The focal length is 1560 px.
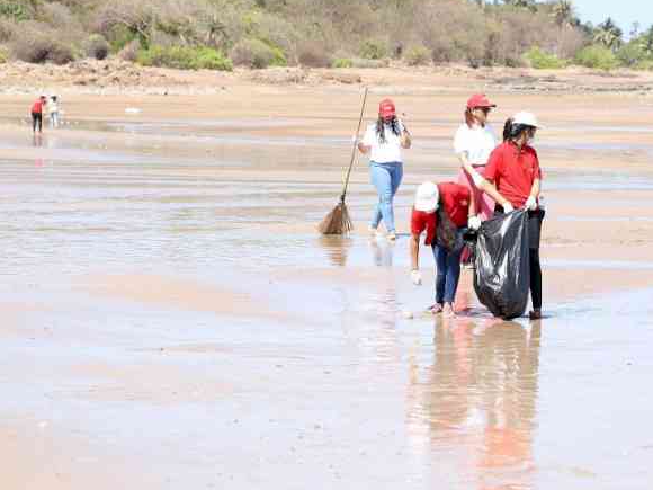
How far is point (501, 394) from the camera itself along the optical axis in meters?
8.13

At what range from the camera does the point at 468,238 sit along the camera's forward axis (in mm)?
10498

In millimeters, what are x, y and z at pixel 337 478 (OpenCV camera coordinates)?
(44, 962, 6437)

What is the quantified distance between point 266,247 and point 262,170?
10.6 metres

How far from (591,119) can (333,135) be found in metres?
11.3

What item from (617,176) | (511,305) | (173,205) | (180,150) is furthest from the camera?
(180,150)

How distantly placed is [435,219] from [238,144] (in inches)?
851

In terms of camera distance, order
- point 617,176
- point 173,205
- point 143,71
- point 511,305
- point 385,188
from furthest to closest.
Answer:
point 143,71
point 617,176
point 173,205
point 385,188
point 511,305

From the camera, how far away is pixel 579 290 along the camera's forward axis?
39.6ft

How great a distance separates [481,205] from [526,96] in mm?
50444

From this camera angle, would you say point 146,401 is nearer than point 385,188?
Yes

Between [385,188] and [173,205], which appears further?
[173,205]

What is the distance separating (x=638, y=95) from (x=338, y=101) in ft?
54.2

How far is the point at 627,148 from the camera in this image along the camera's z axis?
3206cm

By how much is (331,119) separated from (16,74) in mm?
21117

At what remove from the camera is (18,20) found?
7773cm

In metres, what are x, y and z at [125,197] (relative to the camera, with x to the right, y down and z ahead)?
(-2.52, -0.59, 19.47)

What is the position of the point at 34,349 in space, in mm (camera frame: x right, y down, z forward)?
(-1716, 615, 9122)

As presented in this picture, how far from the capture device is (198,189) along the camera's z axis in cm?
2099

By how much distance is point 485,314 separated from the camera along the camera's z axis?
10.9 metres

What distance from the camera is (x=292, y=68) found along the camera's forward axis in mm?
77004

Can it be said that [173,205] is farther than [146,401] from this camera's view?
Yes

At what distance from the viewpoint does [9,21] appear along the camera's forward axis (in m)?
75.6
